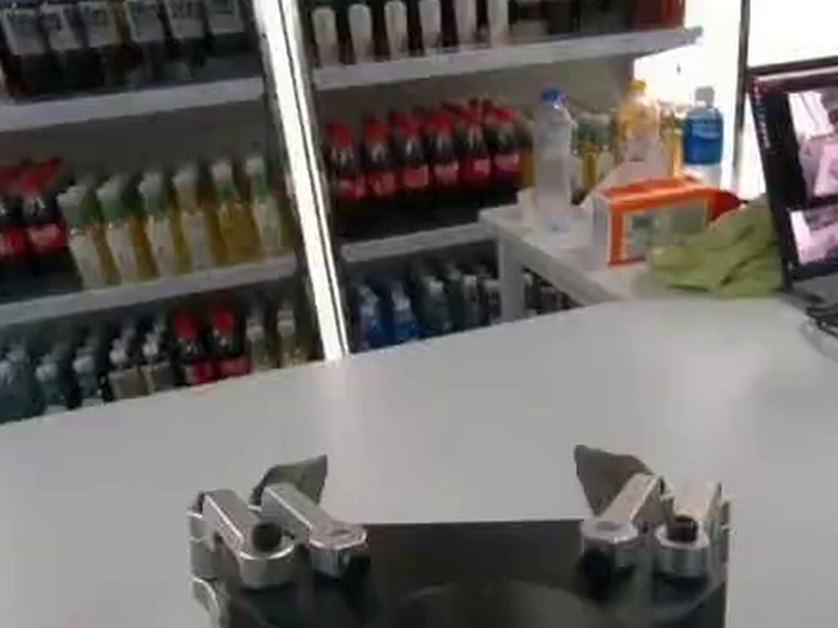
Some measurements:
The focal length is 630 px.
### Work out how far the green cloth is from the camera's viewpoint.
70.8cm.

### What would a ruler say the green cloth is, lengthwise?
12.2cm.

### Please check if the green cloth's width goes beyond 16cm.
No.

